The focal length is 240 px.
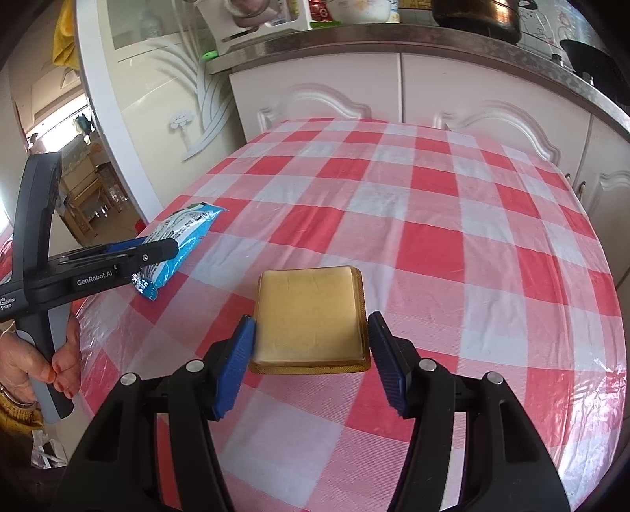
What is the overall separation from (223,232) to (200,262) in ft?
0.135

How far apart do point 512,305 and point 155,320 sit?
11.16 inches

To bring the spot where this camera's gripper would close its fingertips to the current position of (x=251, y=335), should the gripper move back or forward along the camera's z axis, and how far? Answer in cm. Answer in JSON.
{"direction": "back", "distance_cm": 2.1}

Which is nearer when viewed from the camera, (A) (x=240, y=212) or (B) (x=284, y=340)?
(B) (x=284, y=340)

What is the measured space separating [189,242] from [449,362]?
22.4 cm

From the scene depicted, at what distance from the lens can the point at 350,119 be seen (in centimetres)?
41.9

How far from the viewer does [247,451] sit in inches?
3.92

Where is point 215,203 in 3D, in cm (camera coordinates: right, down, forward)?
(-11.8, -6.6, 27.6)

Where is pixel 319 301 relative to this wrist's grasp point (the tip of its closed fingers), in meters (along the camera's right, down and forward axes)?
(0.003, -0.014, -0.006)

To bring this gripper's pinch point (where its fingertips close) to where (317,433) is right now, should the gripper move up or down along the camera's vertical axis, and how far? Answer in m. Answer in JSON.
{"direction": "down", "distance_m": 0.058}

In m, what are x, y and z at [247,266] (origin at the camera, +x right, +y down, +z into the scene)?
(-0.053, 0.008, 0.195)

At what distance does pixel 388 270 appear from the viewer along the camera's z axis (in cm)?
16.9

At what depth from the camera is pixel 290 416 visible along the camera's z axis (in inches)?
4.44

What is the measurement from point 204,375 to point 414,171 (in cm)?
28.4

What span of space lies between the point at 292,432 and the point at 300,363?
0.047m

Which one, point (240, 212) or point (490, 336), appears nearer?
point (490, 336)

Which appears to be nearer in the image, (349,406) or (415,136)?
(349,406)

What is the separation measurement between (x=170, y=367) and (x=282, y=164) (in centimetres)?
27.9

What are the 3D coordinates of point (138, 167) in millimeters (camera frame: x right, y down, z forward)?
(-361, -186, 384)

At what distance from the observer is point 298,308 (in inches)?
4.77

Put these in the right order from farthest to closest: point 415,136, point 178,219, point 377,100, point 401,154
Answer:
1. point 377,100
2. point 415,136
3. point 401,154
4. point 178,219

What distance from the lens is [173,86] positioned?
40.3cm

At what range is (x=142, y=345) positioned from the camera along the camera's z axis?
155 mm

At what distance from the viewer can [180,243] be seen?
194mm

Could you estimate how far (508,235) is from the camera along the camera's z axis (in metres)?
0.169

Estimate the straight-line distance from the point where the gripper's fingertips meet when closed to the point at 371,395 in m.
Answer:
0.053

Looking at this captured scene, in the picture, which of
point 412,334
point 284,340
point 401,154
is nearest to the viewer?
point 284,340
